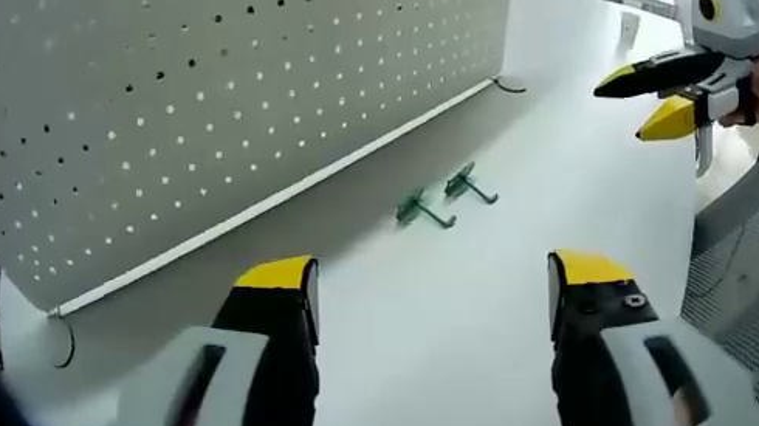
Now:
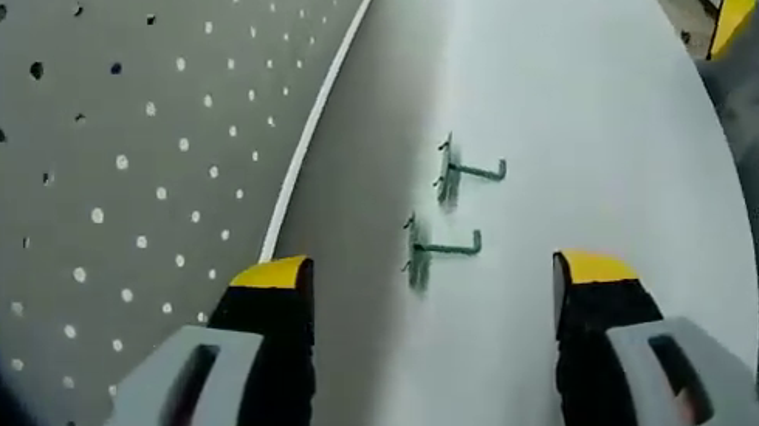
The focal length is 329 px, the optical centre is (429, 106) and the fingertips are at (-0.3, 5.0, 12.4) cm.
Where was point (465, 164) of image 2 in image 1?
[474, 184]
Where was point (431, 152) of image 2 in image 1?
[457, 167]
